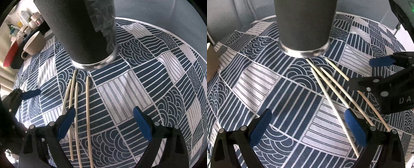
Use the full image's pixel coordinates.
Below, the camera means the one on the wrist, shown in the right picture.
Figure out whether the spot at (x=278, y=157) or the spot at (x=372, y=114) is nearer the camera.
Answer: the spot at (x=278, y=157)
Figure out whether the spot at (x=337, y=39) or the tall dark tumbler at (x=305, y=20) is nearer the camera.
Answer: the tall dark tumbler at (x=305, y=20)
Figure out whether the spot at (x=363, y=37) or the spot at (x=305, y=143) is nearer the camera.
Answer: the spot at (x=305, y=143)
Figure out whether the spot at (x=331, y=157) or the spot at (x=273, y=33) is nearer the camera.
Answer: the spot at (x=331, y=157)
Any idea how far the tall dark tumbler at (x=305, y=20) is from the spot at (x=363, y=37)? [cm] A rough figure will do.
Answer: 22 centimetres
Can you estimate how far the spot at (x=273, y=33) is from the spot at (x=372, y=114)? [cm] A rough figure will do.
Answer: 27 centimetres
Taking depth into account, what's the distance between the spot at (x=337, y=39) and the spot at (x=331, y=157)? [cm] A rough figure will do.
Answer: 23 centimetres
